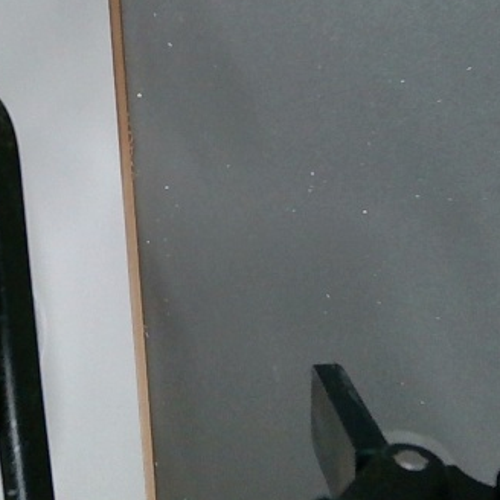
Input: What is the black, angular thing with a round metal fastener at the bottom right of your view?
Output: Part of your gripper
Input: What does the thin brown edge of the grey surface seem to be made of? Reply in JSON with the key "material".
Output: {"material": "wood or fibreboard"}
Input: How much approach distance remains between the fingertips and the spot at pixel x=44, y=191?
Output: 58 mm.
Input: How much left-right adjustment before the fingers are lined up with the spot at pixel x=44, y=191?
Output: Left by 39 mm.
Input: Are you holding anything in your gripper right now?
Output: No, nothing visible.
